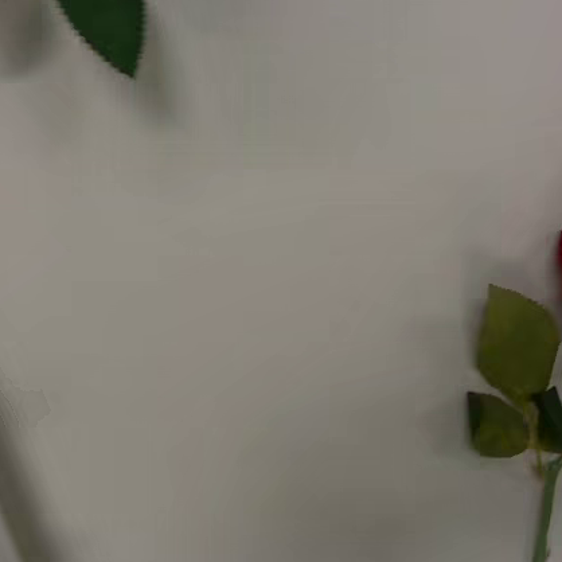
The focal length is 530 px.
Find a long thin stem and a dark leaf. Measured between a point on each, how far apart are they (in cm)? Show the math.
Long thin stem: pixel (542, 551), depth ≈ 31.0 cm
Dark leaf: pixel (109, 11), depth ≈ 19.6 cm
Difference across the image ≈ 32.8 cm
Depth difference = 31.0 − 19.6 = 11.4 cm
Distance = √(difference across the image² + depth difference²) = √(32.8² + 11.4²) = 34.7 cm
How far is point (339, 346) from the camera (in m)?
0.26
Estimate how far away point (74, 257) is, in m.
0.23
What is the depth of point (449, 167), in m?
0.26
